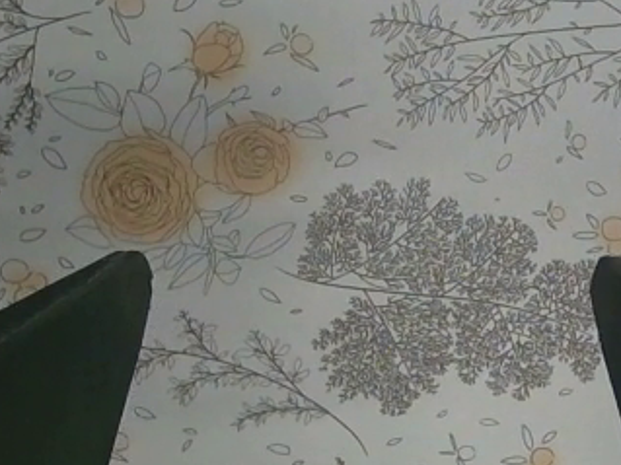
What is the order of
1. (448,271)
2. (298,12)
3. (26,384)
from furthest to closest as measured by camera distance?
(448,271)
(298,12)
(26,384)

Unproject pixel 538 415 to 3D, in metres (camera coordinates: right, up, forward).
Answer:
(0.090, -0.072, 0.300)

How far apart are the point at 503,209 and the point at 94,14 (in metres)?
0.16

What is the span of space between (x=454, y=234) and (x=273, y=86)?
0.09 m

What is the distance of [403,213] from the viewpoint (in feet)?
0.93

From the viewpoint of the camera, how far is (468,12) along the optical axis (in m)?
0.27

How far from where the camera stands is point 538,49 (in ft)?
0.90

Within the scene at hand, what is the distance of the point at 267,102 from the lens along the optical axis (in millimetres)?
272

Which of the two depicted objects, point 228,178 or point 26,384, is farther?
point 228,178

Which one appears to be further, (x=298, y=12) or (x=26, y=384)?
(x=298, y=12)

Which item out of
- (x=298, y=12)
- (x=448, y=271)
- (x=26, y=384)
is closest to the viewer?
(x=26, y=384)

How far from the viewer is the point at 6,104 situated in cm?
26.6

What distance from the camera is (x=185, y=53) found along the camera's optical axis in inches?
10.50

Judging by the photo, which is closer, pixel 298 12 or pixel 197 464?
pixel 298 12

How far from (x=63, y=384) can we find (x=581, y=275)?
22.5cm

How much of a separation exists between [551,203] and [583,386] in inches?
2.96

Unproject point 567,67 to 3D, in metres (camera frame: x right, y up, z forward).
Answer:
(0.097, 0.062, 0.277)

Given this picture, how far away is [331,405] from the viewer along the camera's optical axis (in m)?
0.29

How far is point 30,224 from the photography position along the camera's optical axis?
27.4cm

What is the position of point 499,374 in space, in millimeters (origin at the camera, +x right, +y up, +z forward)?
(74, -55, 296)

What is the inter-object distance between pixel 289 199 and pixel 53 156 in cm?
8.2

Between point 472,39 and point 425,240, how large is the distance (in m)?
0.08

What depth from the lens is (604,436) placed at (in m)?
0.30
